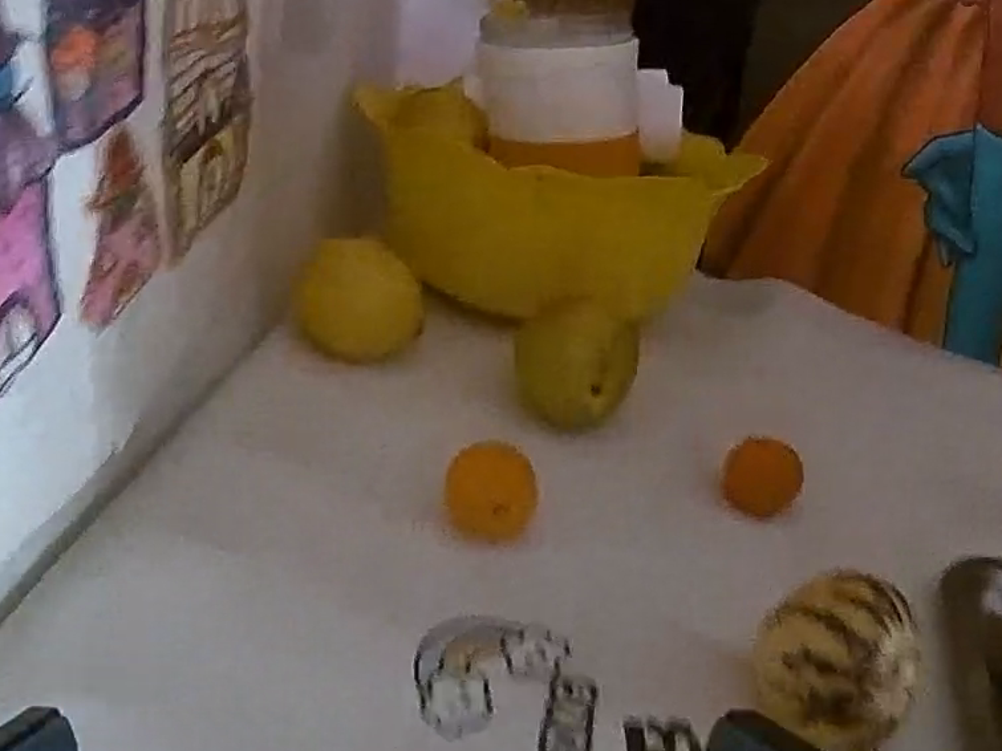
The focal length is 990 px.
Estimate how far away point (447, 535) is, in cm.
35.1
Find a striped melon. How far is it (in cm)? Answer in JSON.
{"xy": [838, 652], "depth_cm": 25.1}
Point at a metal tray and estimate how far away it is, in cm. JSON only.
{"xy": [997, 622], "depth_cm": 33.0}
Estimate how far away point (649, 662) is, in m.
0.305
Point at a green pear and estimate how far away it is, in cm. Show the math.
Pixel: (576, 364)
Opposite edges: (576, 301), (576, 431)
Apparent size = 431 - 301 = 130 px
True size: about 5.5 cm
Distance from the camera = focal length * true size / apparent size = 990 * 5.5 / 130 = 41.9 cm
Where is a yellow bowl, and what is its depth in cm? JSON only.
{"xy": [556, 224], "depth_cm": 44.5}
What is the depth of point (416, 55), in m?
0.560
